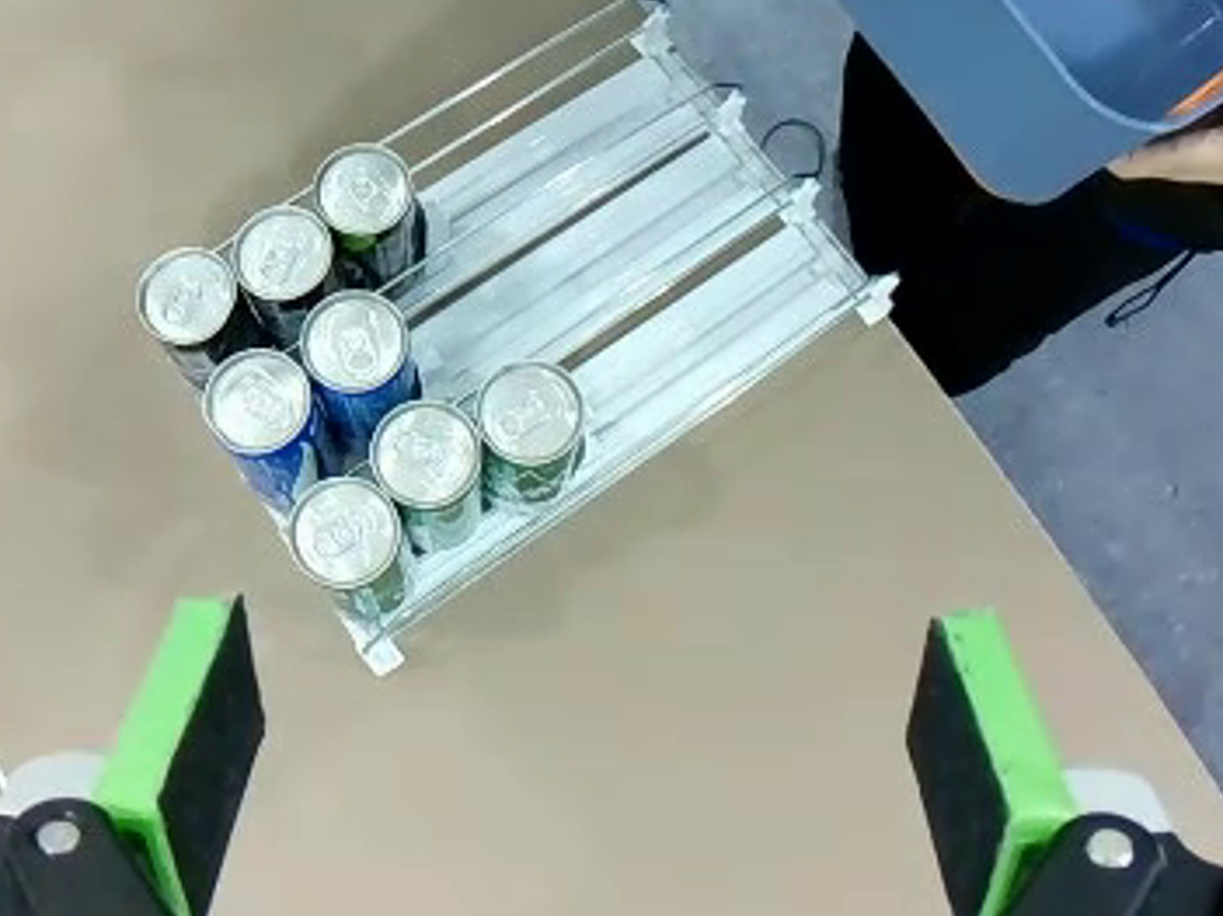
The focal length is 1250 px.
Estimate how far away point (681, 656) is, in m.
0.680
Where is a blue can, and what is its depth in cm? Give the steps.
Pixel: (360, 332)
Edge pixels: (318, 387), (413, 364)
Apparent size = √((413 - 318)² + (387 - 364)²) = 98 px
Actual size ≈ 4.6 cm
Distance from the camera = focal length × actual size / apparent size = 1250 × 4.6 / 98 = 58.7 cm
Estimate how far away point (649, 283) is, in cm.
75.5
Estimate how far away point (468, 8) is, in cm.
82.6
